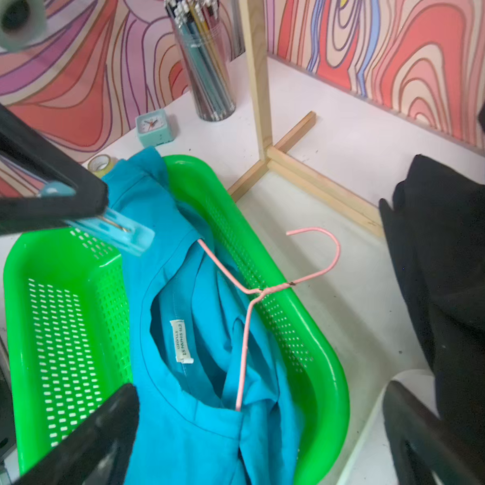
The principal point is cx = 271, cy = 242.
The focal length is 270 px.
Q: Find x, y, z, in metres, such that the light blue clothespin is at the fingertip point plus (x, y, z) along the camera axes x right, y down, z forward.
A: -0.085, -0.058, 0.049
